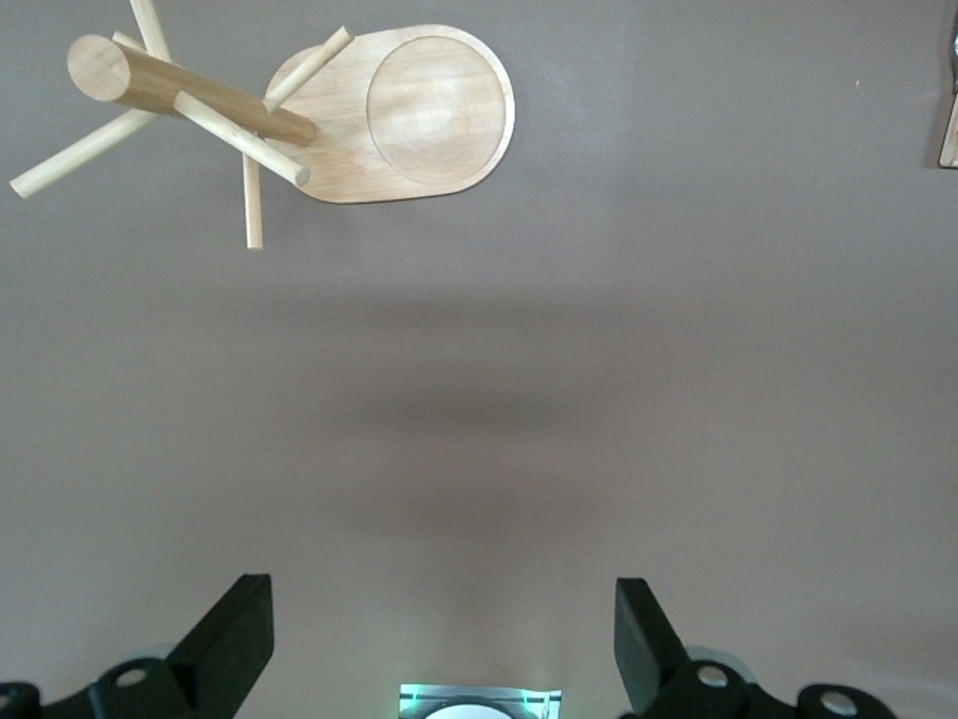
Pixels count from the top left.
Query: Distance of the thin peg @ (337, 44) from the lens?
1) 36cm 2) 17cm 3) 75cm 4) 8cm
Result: 1) 36cm
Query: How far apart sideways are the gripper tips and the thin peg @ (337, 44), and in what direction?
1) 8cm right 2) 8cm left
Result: 2) 8cm left
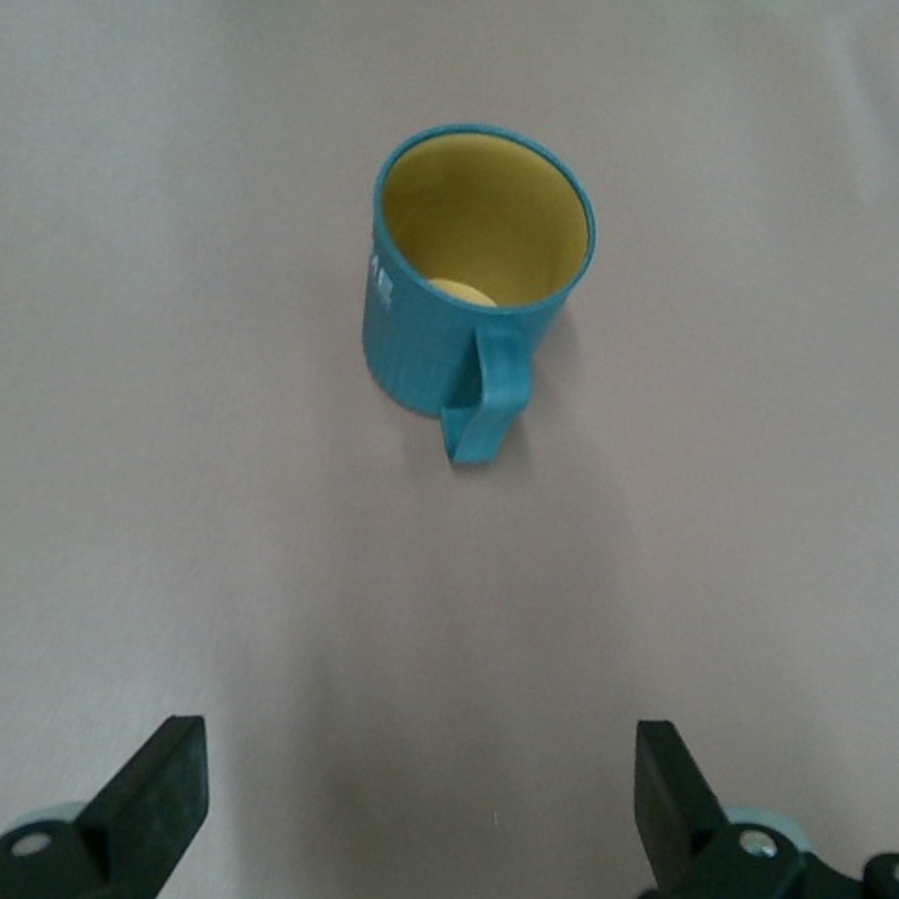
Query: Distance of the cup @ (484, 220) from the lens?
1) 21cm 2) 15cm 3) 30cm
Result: 3) 30cm
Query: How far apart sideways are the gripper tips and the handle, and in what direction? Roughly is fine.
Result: 2cm right
